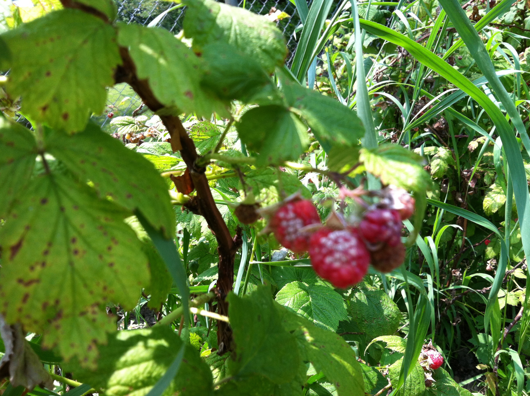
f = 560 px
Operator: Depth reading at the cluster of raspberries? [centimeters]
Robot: Approximately 16.9 cm.
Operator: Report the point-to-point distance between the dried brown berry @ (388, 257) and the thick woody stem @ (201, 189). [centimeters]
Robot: Around 8.7 cm, point to point.
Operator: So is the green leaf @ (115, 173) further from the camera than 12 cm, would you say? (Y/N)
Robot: Y.
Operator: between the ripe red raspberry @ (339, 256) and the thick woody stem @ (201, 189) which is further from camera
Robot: The thick woody stem is the farther one.
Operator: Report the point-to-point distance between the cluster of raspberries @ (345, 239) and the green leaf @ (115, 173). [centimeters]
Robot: Close to 7.7 cm.
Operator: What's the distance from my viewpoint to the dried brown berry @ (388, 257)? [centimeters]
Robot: Estimated at 17.3 cm.
